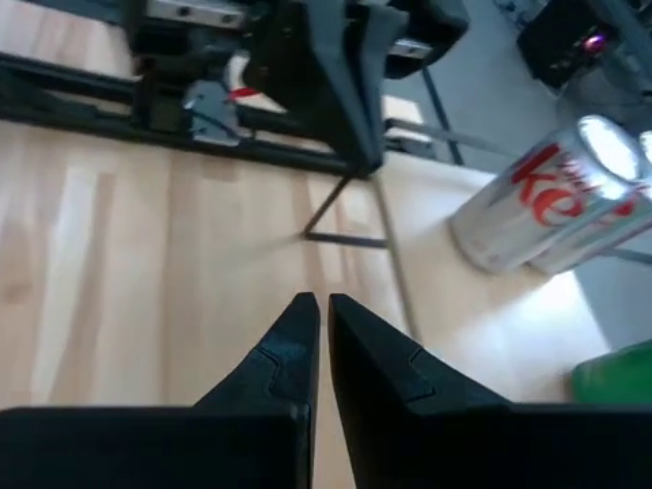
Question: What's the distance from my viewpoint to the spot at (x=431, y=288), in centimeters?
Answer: around 33.3 centimeters

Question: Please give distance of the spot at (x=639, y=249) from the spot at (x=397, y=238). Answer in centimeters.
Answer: around 271.8 centimeters

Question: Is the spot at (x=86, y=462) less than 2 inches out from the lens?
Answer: yes

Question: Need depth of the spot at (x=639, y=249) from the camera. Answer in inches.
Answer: around 99.1 inches

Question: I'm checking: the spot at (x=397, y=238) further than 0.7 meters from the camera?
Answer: no

